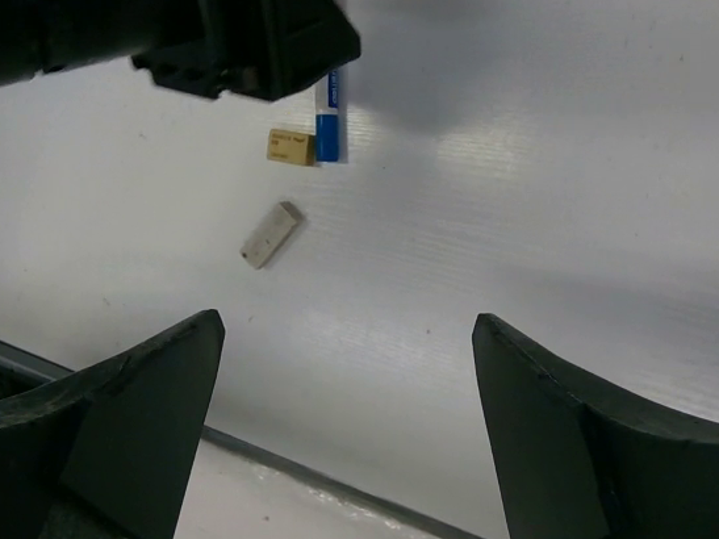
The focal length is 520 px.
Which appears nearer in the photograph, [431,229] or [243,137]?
[431,229]

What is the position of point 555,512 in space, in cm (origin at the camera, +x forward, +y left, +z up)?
(8.6, -3.3, -4.1)

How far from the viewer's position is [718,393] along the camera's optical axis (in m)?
0.28

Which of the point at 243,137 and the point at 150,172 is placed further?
the point at 150,172

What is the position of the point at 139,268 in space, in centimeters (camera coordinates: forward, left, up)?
(45.5, 19.3, 0.1)

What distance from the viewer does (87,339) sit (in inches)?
19.80

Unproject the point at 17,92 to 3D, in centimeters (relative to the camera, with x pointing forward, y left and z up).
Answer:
(48.6, 32.6, 16.9)

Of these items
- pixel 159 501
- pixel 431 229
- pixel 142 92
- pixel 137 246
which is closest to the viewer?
pixel 159 501

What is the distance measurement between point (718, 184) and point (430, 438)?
23.4 centimetres

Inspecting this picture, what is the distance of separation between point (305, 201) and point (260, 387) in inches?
6.16

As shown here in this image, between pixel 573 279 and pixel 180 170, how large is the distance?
0.31 m

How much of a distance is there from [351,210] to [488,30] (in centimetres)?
14.1

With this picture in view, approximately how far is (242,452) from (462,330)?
0.738ft

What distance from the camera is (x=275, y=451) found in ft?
1.39

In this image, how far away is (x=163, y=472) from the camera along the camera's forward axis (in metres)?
0.11

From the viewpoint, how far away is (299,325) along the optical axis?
0.39 m

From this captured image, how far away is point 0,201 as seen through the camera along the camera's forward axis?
525 millimetres

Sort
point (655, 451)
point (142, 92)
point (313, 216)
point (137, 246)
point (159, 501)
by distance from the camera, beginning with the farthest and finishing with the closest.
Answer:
point (137, 246) > point (142, 92) > point (313, 216) > point (159, 501) > point (655, 451)

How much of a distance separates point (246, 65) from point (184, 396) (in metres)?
0.14

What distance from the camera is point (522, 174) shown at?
0.998 ft

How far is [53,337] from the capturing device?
0.53 meters

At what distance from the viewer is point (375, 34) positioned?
32.7 cm

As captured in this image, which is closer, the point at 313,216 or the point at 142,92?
the point at 313,216
